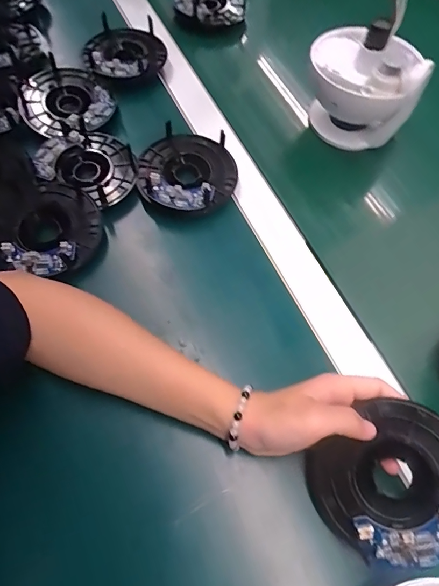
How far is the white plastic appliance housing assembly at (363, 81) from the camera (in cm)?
46.2
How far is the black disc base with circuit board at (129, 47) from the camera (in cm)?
52.0
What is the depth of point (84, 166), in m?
0.42
